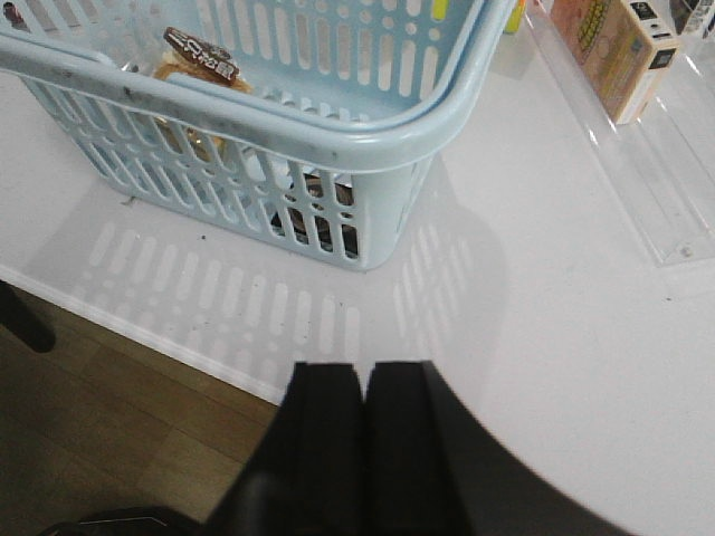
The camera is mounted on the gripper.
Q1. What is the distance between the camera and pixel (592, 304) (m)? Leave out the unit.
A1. 0.409

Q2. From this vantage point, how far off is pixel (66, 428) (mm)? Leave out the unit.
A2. 1152

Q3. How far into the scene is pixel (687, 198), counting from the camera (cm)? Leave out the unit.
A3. 45.6

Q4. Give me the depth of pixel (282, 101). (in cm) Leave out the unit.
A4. 51.4

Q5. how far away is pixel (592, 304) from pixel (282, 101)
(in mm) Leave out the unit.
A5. 320

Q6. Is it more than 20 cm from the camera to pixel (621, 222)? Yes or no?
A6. Yes.

